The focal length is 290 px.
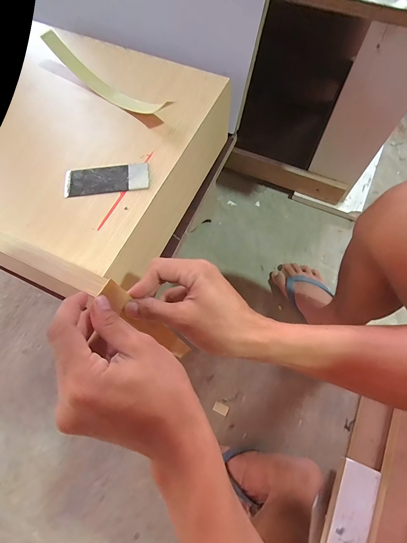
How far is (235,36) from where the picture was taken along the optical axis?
0.624 m

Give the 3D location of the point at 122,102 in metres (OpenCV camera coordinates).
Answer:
(-0.113, -0.237, 0.405)

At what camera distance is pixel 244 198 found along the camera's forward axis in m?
0.863

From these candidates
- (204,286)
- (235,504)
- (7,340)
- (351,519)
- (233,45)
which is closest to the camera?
(235,504)

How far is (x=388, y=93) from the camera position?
571 millimetres

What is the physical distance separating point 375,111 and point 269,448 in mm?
765

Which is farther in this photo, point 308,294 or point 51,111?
point 308,294

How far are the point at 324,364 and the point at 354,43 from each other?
3.193 feet

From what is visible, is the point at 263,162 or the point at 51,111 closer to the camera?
the point at 51,111

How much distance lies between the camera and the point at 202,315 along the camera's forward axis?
26.0 centimetres

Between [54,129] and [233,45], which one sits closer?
[54,129]

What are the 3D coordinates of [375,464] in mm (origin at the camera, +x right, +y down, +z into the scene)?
(362, 406, 608)

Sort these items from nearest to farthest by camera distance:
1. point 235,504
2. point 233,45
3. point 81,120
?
point 235,504 → point 81,120 → point 233,45

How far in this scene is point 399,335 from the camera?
267 millimetres

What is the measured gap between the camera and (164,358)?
0.721 feet

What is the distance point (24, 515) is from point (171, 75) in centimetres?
93.8

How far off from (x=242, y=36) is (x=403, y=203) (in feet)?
1.828

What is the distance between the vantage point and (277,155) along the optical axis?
3.379 feet

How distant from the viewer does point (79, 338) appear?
0.649 ft

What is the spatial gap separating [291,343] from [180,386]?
4.37 inches

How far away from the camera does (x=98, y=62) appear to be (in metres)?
0.445

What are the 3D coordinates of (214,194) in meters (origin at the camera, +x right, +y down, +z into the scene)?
(0.032, -0.218, 0.825)

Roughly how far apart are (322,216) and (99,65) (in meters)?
0.649
